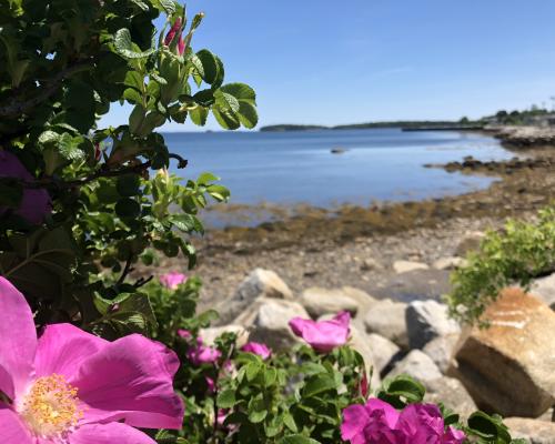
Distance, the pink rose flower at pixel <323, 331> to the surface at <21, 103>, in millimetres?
It comes to 409 mm.

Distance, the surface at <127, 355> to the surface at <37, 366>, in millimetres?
It comes to 80 mm.

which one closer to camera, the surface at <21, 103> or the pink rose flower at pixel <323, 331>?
The surface at <21, 103> is the nearer one.

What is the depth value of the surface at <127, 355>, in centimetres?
I'd say 74.9 cm.

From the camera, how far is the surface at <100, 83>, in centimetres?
Depth: 80.0 cm.

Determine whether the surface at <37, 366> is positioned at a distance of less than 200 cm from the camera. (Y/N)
Y

